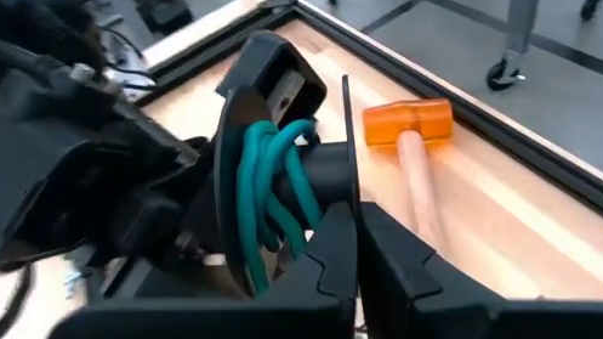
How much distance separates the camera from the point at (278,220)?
4.4 inches
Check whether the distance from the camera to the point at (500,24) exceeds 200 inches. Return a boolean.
false
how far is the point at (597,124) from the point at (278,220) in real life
61.3 inches
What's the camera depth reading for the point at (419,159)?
16.0 inches
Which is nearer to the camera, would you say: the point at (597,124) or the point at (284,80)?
the point at (284,80)
